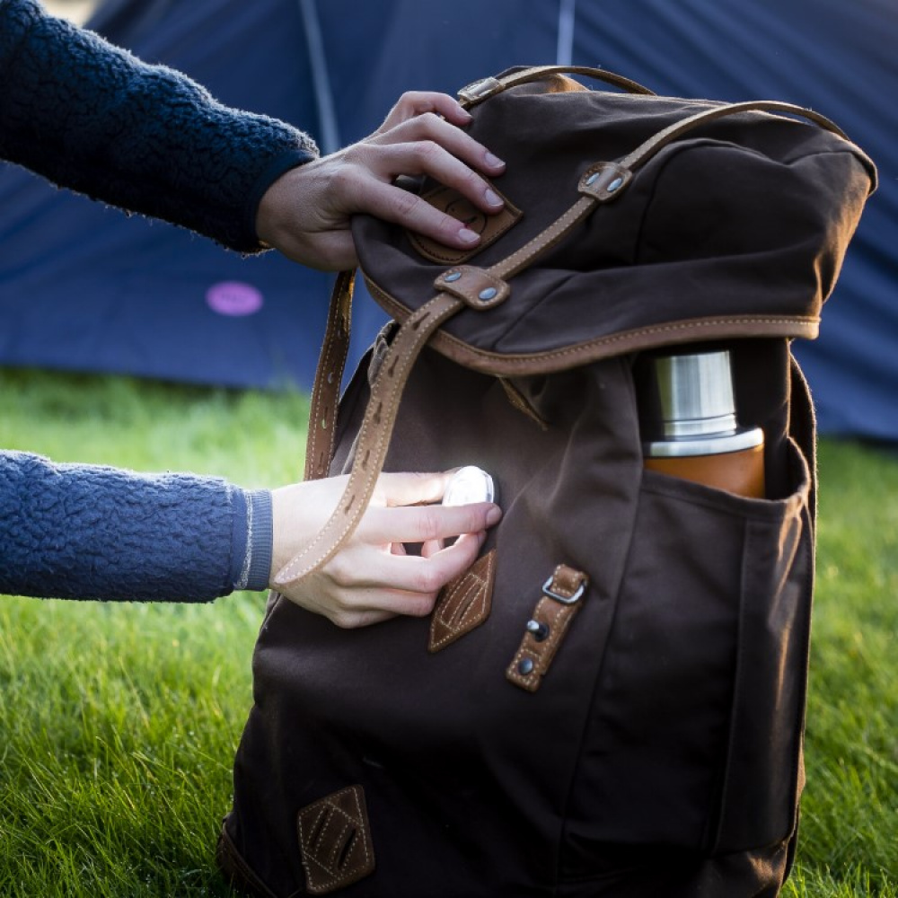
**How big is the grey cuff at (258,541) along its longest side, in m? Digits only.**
0.065

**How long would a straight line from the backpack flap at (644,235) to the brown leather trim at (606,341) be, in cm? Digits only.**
8.3

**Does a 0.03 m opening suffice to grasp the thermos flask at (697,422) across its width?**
No

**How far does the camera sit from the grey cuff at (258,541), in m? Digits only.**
1.095

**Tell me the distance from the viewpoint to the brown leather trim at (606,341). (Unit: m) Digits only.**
0.987

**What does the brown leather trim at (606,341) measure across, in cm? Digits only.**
1.3

